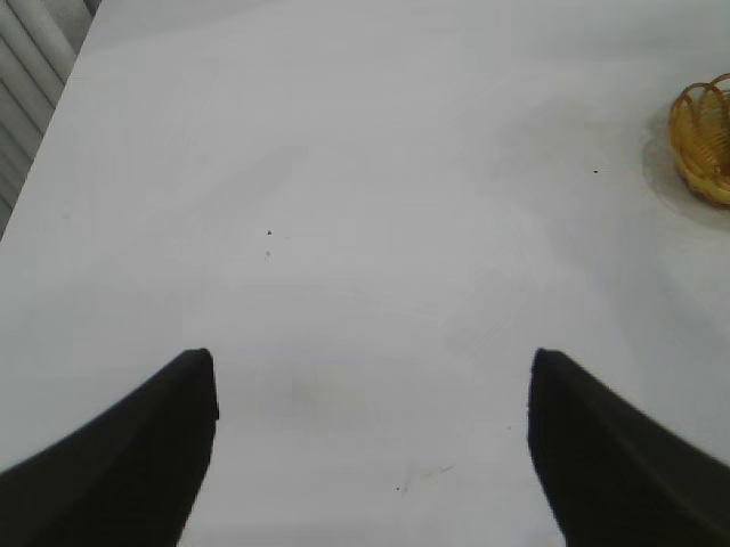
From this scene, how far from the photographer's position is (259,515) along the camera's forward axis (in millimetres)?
325

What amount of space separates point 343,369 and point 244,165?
201mm

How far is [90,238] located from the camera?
0.442 meters

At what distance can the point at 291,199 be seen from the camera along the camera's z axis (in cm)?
45.7

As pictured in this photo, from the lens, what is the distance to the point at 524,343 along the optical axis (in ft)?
1.240

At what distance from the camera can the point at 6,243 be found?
44.4 centimetres

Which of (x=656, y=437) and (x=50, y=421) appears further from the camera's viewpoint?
(x=50, y=421)

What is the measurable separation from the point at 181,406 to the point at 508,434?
27.7cm

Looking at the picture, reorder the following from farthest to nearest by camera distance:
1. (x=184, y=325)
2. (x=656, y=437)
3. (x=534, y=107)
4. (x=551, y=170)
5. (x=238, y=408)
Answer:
(x=534, y=107), (x=551, y=170), (x=184, y=325), (x=238, y=408), (x=656, y=437)

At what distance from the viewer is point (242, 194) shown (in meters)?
0.462

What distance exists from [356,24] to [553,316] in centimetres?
36.3

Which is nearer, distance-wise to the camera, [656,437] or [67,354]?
[656,437]

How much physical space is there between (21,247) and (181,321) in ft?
0.485

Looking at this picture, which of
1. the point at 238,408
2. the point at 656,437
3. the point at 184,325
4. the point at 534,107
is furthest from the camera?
the point at 534,107

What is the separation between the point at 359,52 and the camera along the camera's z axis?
56.1cm

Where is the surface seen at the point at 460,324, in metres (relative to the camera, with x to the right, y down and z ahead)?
(0.058, 0.043, 0.388)

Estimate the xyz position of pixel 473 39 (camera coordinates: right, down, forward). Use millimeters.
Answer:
(97, -210, 567)

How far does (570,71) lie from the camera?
535 mm

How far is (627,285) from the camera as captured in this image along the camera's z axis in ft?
1.310

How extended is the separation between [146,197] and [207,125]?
8.8cm

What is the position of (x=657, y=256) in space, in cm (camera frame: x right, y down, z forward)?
(19.8, -0.1, 41.1)

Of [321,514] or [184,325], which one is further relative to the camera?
[184,325]

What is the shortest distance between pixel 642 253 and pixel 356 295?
0.663ft
